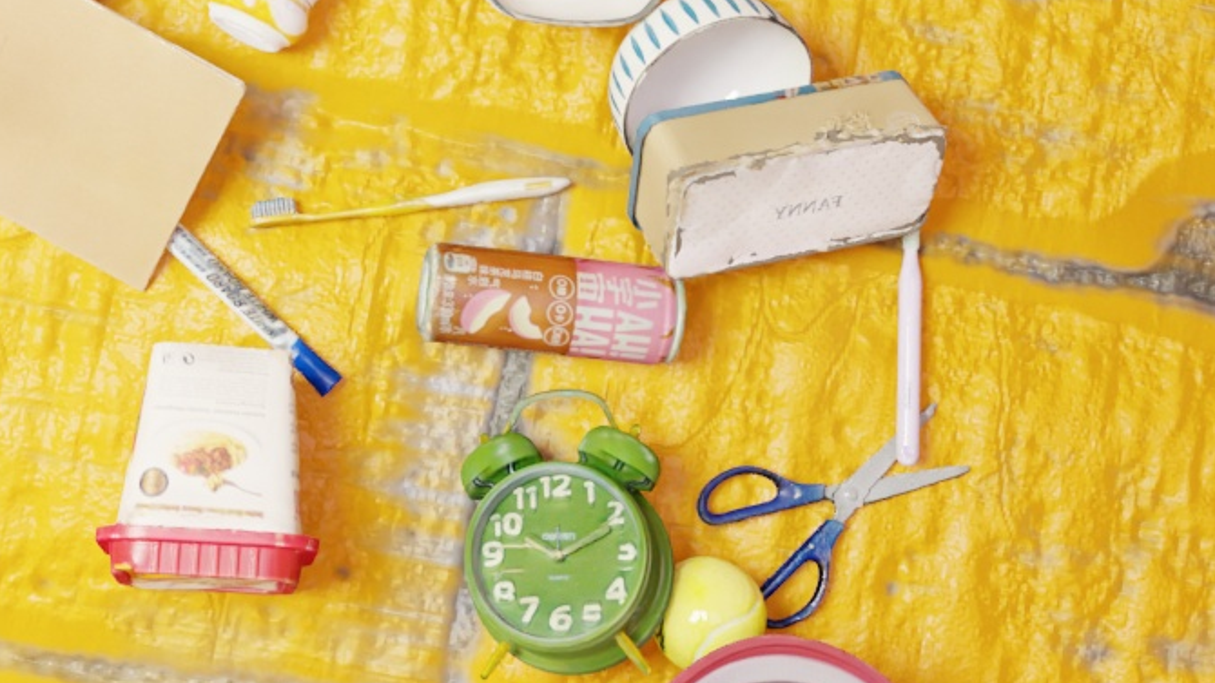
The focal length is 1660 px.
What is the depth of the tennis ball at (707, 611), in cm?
94.0
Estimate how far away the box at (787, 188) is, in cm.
94.6
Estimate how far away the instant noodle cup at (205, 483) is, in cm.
90.6
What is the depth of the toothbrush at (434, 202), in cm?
97.4
